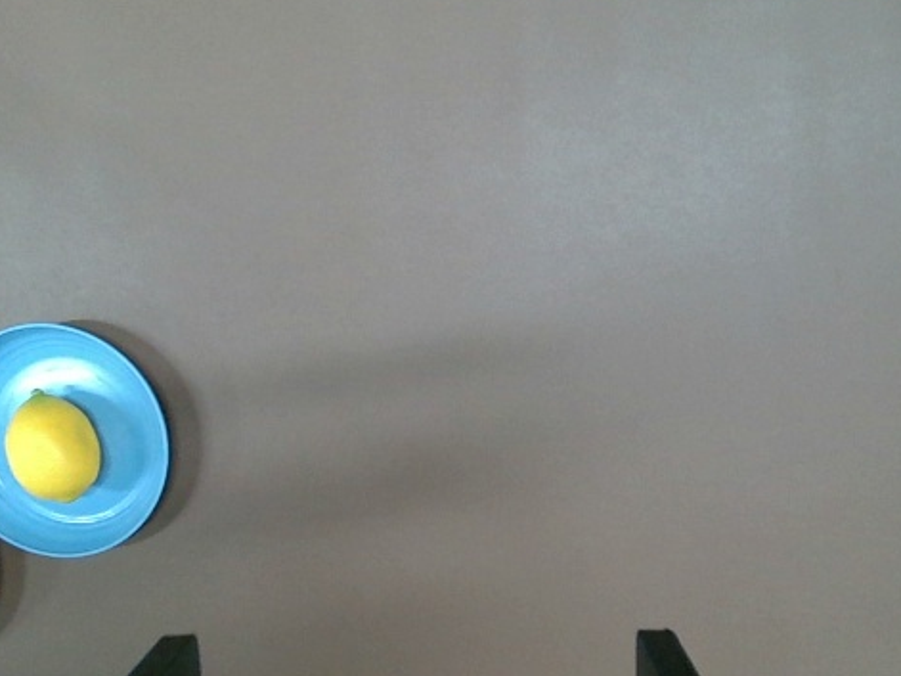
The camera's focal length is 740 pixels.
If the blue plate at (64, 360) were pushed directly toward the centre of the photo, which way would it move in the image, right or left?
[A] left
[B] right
B
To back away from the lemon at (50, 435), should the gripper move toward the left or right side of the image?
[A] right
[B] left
A
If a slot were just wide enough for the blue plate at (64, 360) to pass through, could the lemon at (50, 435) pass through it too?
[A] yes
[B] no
A
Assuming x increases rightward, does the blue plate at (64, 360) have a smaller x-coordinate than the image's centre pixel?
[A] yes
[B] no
A
